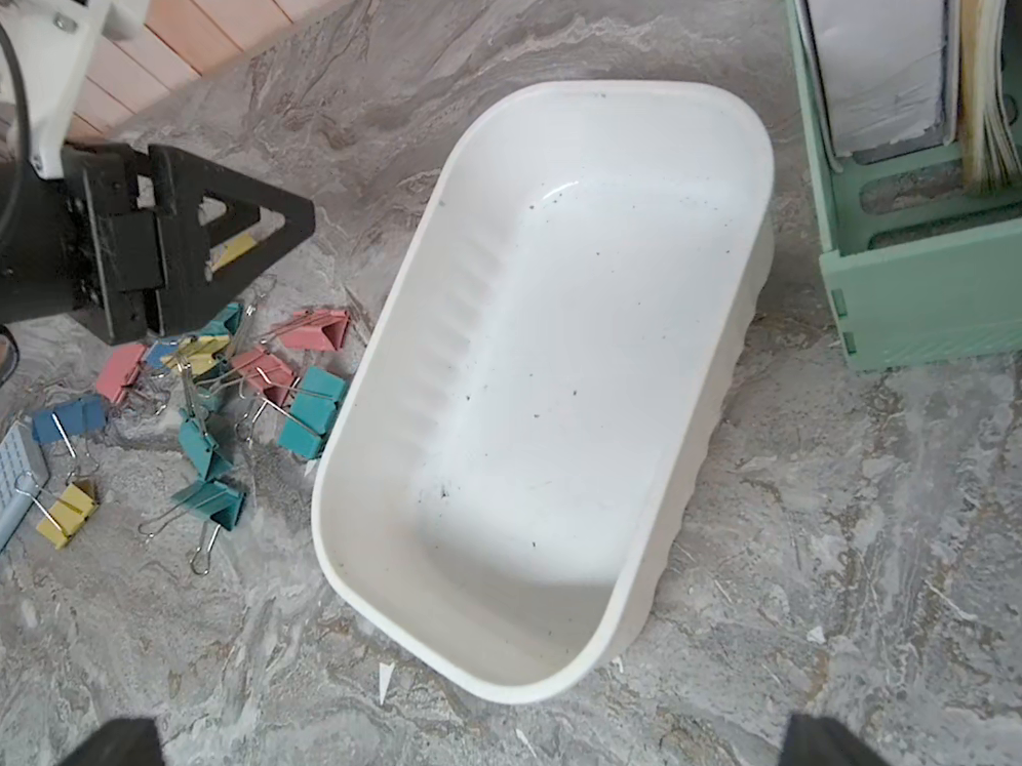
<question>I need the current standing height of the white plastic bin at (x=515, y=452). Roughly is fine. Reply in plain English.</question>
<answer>I'd say 54 millimeters.</answer>
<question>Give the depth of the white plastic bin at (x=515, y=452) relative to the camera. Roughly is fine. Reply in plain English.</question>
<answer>I'd say 359 millimeters.</answer>
